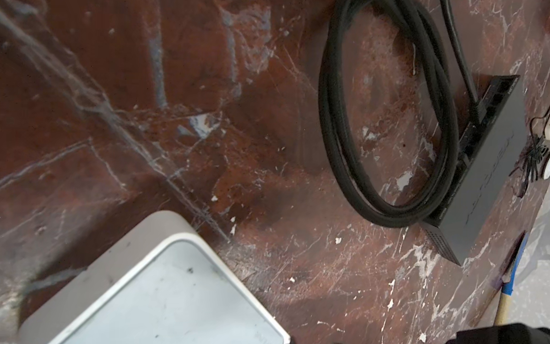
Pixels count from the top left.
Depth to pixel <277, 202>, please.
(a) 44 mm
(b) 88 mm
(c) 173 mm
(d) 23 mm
c

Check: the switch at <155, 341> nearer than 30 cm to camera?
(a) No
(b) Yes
b

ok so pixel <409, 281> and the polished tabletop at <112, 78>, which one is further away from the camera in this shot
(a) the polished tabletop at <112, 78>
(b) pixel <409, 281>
b

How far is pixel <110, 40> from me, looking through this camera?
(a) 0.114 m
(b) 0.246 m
a

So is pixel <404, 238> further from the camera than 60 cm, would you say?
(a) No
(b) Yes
a

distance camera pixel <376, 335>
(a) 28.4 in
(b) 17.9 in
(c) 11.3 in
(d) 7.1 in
c

